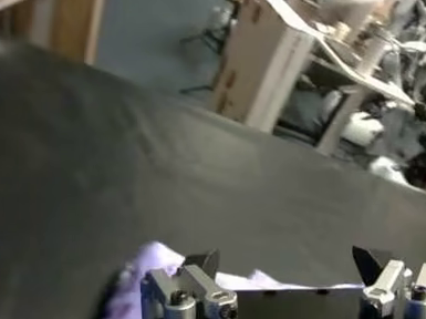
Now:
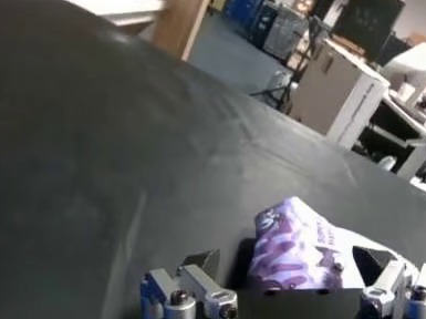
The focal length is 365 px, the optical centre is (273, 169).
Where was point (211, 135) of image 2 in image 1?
[103, 160]
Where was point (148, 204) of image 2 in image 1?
[23, 275]
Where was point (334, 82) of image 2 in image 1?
[263, 34]
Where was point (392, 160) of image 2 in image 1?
[337, 95]
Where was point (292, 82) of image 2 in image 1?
[232, 20]
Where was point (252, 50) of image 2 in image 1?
out of view
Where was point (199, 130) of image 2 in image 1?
[89, 156]
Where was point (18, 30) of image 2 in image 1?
out of view
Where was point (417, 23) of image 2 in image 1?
out of view
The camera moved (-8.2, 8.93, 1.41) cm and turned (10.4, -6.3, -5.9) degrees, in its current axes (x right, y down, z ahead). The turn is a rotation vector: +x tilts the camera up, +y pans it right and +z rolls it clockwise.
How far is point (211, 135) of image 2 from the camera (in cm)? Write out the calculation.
Match in image 1: (103, 160)
Lens distortion: small
Without the rotation = (103, 160) rotated by (-10.4, 6.3, 5.9) degrees = (147, 211)
Parallax in y = 211 - 135 = 76 px
Pixels from centre = 211 - 169 = 42 px
Depth = (focal length · move down - pixels from centre · move ahead) / parallax = (365 · 8.93 - 42 · 1.41) / 76 = (3259.45 - 59.22) / 76 = 3200.23 / 76 = 42.1 cm
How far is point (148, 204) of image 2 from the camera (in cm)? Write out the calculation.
Match in image 1: (23, 275)
Lens distortion: small
Without the rotation = (23, 275) rotated by (-10.4, 6.3, 5.9) degrees = (52, 316)
Parallax in y = 316 - 204 = 112 px
Pixels from centre = 316 - 169 = 147 px
Depth = (focal length · move down - pixels from centre · move ahead) / parallax = (365 · 8.93 - 147 · 1.41) / 112 = (3259.45 - 207.27) / 112 = 3052.18 / 112 = 27.3 cm
